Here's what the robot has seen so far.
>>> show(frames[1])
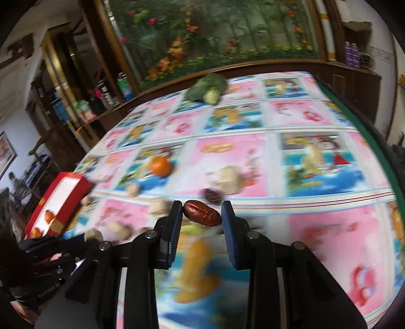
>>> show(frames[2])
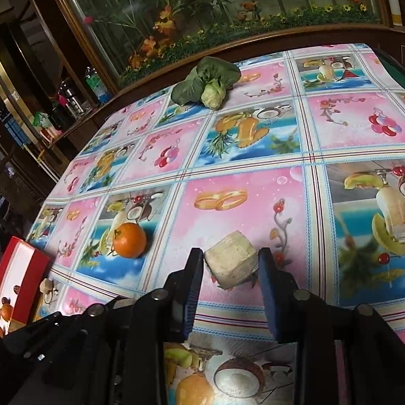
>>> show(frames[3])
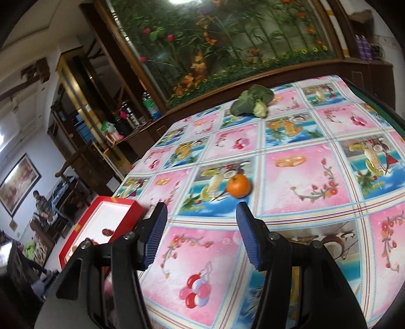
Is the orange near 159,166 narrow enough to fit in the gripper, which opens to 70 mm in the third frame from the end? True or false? true
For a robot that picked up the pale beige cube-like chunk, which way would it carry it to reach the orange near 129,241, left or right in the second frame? left
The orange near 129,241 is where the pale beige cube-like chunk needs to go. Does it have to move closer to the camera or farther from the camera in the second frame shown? farther
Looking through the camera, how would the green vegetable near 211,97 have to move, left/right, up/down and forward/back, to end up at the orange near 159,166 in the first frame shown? 92 mm left, 186 mm down and 162 mm back
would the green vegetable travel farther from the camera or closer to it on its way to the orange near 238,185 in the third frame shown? closer
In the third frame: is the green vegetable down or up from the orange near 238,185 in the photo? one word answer up
